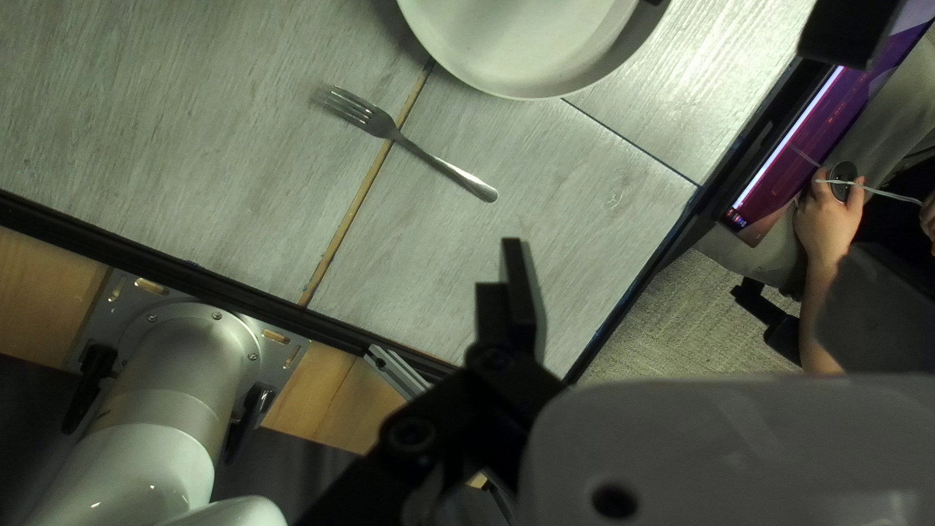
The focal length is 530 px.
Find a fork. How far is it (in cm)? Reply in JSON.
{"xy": [355, 110], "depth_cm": 45.4}
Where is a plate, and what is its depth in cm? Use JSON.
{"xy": [531, 50], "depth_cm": 45.9}
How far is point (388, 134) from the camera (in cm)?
46.7
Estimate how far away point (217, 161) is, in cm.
45.1
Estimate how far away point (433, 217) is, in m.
0.51
